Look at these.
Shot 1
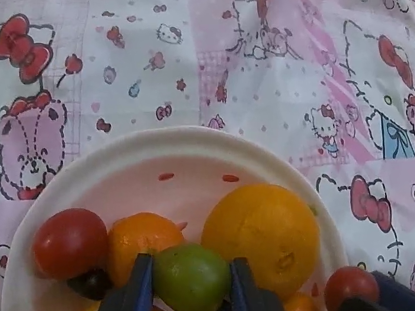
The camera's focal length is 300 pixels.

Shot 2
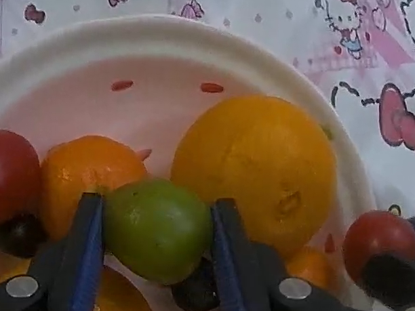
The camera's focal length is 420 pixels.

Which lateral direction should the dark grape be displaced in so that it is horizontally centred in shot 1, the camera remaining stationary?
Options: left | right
right
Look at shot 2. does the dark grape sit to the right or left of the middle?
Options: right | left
left
